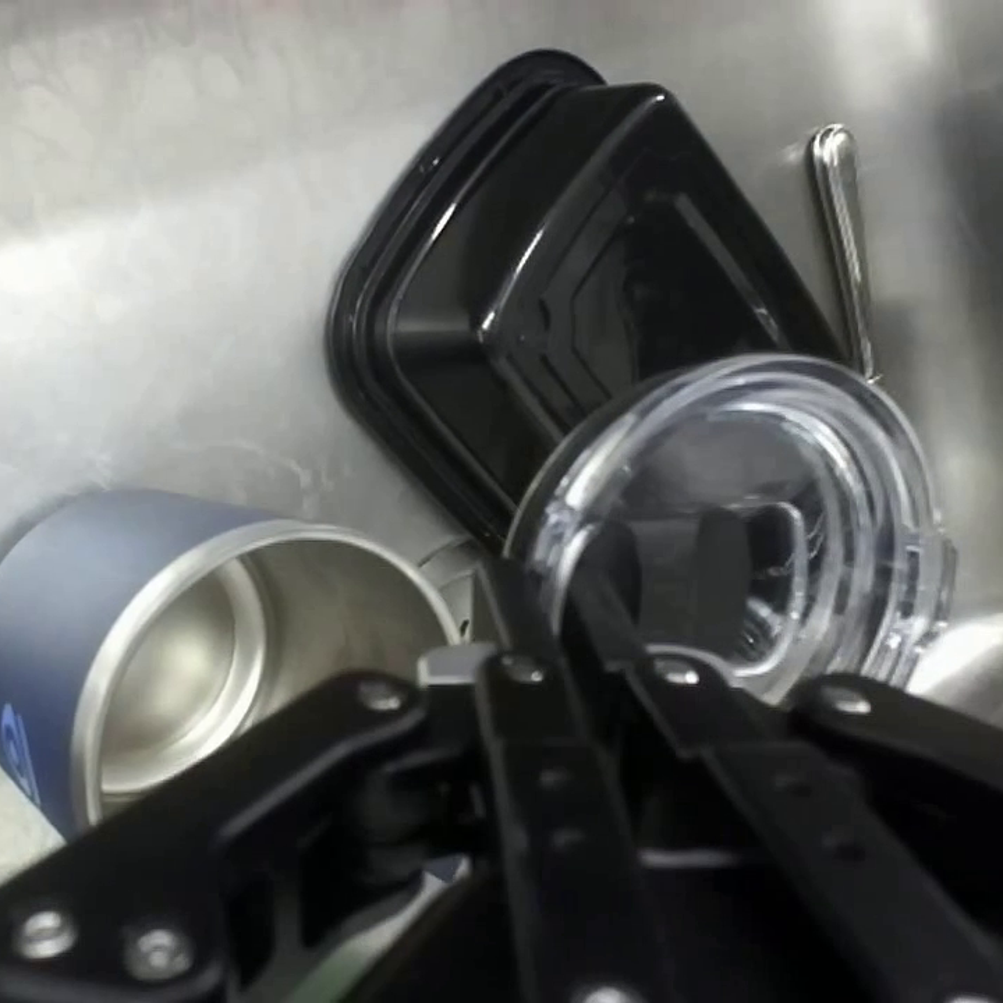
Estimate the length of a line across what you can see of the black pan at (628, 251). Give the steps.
True size ≈ 14.1 cm
Edge pixels: (355, 419), (730, 178)
Size in the image = √((730 - 355)² + (419 - 178)²) = 446 px
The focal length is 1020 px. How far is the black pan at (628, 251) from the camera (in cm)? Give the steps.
Depth = focal length · true size / size in the image = 1020 · 14.1 / 446 = 32.2 cm
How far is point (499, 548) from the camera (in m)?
0.353
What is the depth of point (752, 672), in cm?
19.7
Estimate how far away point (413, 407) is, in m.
0.320
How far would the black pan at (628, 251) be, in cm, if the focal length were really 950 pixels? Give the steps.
Depth = focal length · true size / size in the image = 950 · 14.1 / 446 = 30.0 cm
